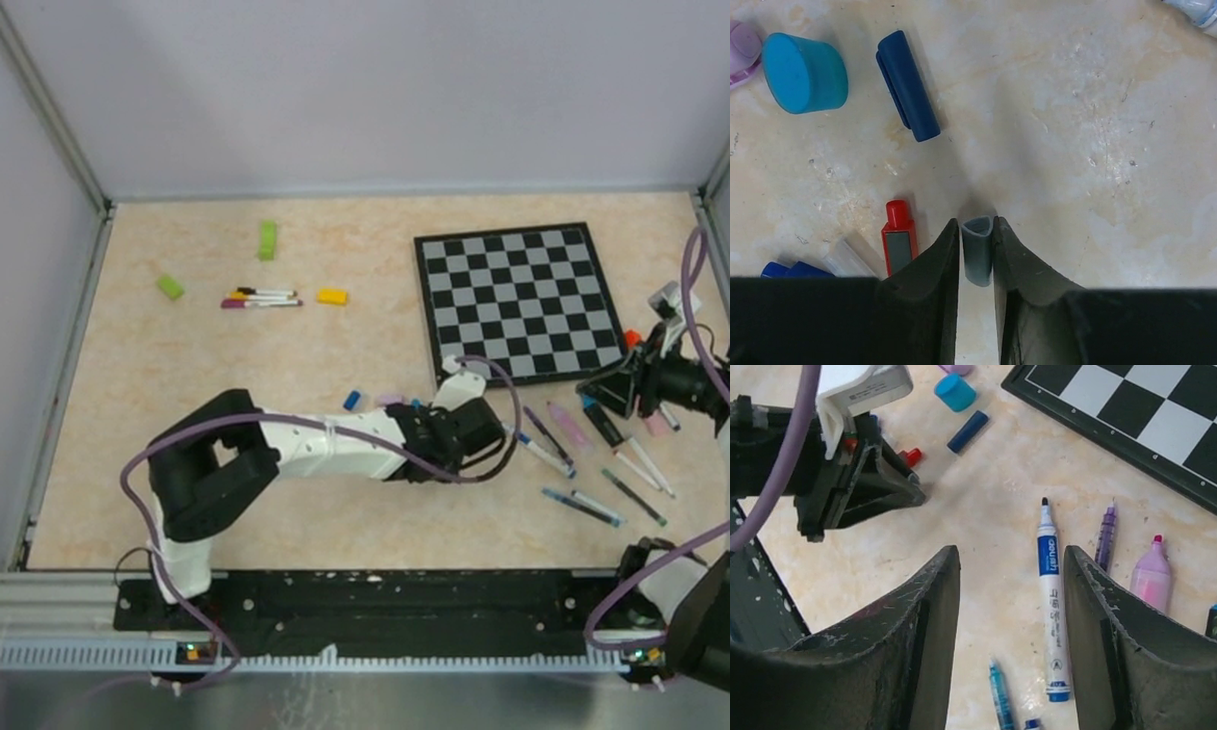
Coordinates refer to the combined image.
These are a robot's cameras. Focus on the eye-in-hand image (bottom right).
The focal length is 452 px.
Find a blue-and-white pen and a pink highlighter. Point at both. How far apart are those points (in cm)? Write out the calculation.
Blue-and-white pen: pixel (1053, 606), depth ≈ 30.1 cm
Pink highlighter: pixel (1149, 570), depth ≈ 28.5 cm
Gap in the image plane ≈ 6.6 cm
Depth gap = 30.1 - 28.5 = 1.6 cm
Distance = √(gap in the image plane² + depth gap²) = √(6.6² + 1.6²) = 6.8 cm
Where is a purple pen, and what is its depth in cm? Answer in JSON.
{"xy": [1106, 532], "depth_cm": 31.0}
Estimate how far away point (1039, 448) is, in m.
0.36
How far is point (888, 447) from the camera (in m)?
0.34
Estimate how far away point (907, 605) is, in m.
0.09
